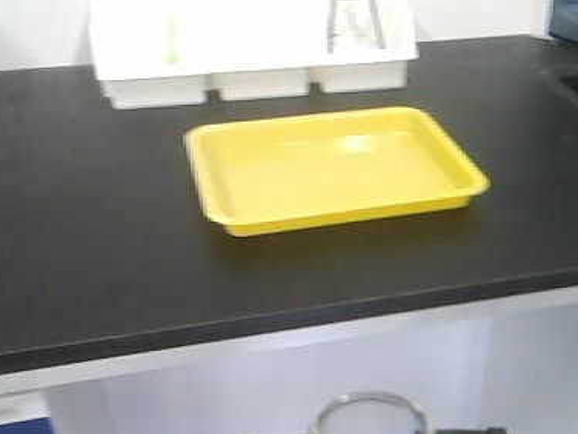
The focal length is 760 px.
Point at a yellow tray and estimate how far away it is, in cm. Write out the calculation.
Location: (279, 174)
Edges: (196, 183), (465, 156)
Apparent span = √((465 − 196)² + (183 − 156)²) = 270 px
Actual span ≈ 32.9 cm
Depth = focal length × actual span ÷ apparent span = 760 × 32.9 ÷ 270 = 92.6 cm
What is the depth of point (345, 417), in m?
0.110
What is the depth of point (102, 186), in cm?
91.9
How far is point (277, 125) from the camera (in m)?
1.006
